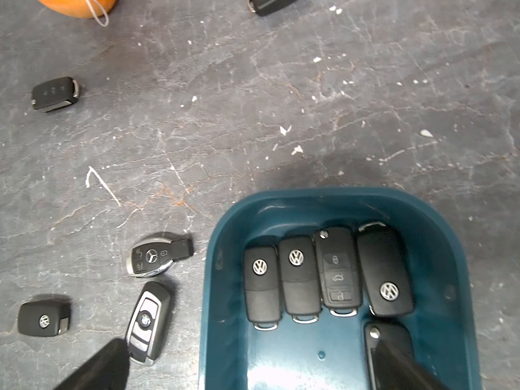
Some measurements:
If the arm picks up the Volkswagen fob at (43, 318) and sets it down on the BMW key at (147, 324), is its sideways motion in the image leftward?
no

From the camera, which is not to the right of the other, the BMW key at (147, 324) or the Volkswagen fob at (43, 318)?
the Volkswagen fob

